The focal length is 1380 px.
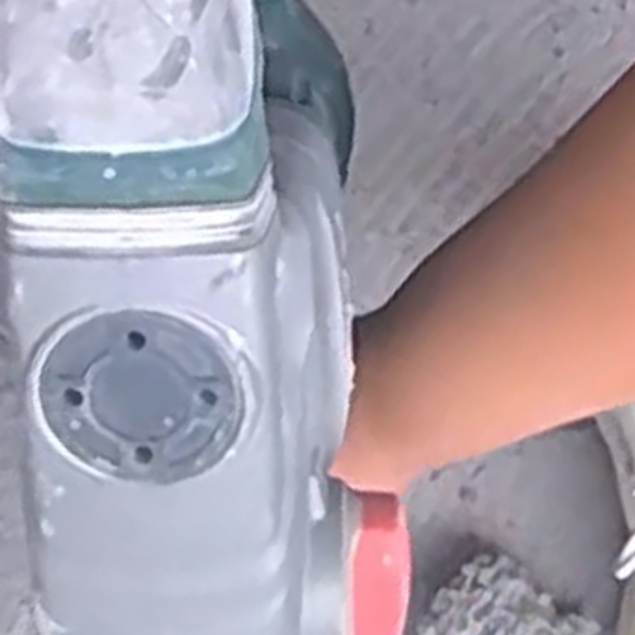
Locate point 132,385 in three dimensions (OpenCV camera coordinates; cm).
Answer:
(-4.0, 1.4, 30.2)

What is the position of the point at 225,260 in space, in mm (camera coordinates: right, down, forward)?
(-19, -12, 286)

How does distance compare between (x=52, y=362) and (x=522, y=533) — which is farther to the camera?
(x=522, y=533)

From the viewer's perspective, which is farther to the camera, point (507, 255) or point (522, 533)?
point (522, 533)

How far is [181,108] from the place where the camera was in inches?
10.34

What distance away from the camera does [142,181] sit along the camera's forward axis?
273mm

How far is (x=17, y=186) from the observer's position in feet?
0.91

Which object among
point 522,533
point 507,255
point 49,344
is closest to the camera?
point 49,344

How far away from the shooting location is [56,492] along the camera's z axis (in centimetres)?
31.8

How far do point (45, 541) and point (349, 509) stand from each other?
0.08 meters

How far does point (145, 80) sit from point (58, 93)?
18 mm

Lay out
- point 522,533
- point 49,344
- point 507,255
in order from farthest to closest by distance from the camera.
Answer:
point 522,533 → point 507,255 → point 49,344

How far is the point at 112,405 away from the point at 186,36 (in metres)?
0.09

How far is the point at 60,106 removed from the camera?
0.862 feet

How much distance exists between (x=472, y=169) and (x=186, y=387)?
395 mm

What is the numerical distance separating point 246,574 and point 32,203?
0.10 metres

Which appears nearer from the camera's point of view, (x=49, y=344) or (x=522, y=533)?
(x=49, y=344)

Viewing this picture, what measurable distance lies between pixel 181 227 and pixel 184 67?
3.7 cm

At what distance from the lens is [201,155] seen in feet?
0.89

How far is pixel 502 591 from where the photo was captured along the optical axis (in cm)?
57.0

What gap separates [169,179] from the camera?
0.27 meters

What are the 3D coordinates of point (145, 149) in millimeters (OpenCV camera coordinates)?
(-34, -33, 268)

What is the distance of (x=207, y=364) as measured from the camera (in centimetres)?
29.9
